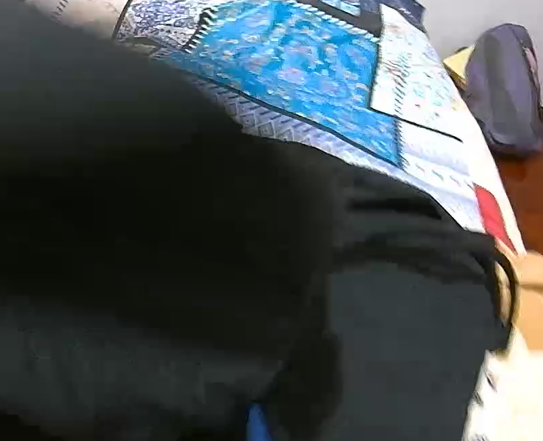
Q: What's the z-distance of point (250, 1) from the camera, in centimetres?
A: 50.6 centimetres
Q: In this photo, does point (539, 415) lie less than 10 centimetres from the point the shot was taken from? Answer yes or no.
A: no
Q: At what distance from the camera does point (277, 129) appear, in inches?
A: 14.2 inches
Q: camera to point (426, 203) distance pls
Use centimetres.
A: 27.5 centimetres
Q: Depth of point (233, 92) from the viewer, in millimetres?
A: 382 millimetres
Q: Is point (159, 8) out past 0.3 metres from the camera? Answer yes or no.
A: yes
